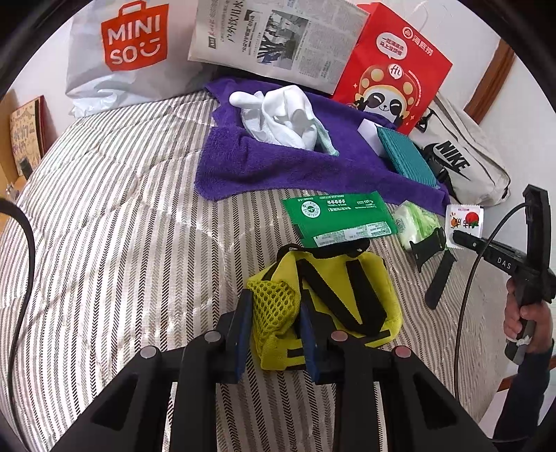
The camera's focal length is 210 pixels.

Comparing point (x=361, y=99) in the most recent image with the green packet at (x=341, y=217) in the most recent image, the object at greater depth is point (x=361, y=99) in the most recent image.
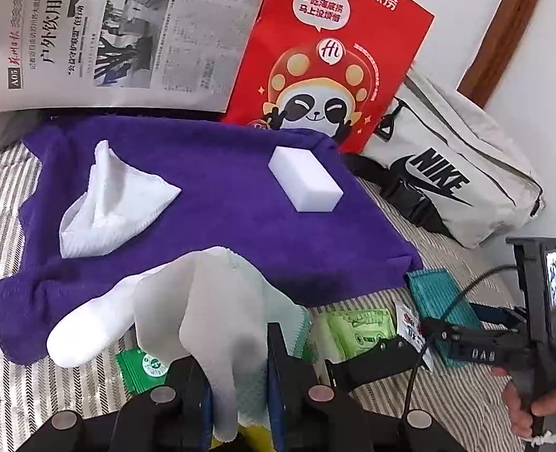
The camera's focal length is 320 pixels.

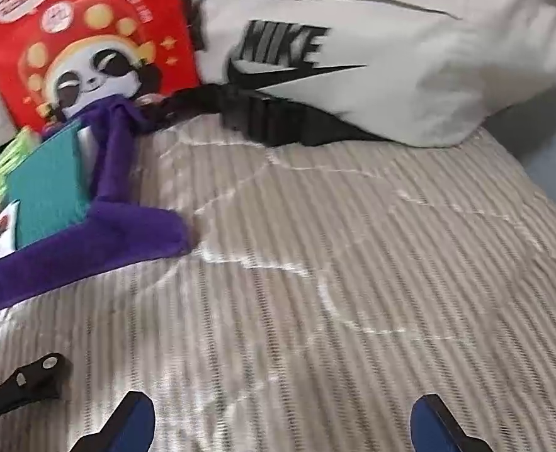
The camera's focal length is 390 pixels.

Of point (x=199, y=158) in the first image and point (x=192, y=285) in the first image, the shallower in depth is point (x=192, y=285) in the first image.
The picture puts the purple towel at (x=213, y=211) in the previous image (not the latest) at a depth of 289 mm.
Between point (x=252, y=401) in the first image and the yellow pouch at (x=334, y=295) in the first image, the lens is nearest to point (x=252, y=401) in the first image.
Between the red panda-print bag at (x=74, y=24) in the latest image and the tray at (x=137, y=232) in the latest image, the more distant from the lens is the red panda-print bag.
